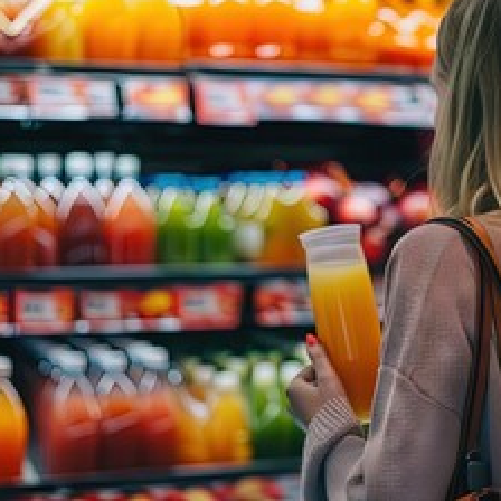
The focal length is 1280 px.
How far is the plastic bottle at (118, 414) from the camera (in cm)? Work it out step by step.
Endpoints: (111, 345), (123, 468)
Physical span ~ 32.1 cm
Span in pixels = sqrt((123 - 111)**2 + (468 - 345)**2) = 124 px
Depth = focal length * physical span / span in pixels = 1280 * 32.1 / 124 = 331.4 cm
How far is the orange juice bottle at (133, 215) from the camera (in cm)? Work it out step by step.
Endpoints: (130, 154), (129, 263)
Physical span ~ 29.4 cm
Span in pixels = sqrt((130 - 129)**2 + (263 - 154)**2) = 109 px
Depth = focal length * physical span / span in pixels = 1280 * 29.4 / 109 = 345.2 cm
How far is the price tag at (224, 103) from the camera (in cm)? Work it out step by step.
Endpoints: (193, 103), (253, 103)
Physical span ~ 16.1 cm
Span in pixels = 253 - 193 = 60 px
Depth = focal length * physical span / span in pixels = 1280 * 16.1 / 60 = 343.5 cm
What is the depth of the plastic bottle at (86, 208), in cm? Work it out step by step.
Endpoints: (80, 151), (84, 265)
Physical span ~ 29.9 cm
Span in pixels = sqrt((84 - 80)**2 + (265 - 151)**2) = 114 px
Depth = focal length * physical span / span in pixels = 1280 * 29.9 / 114 = 335.7 cm
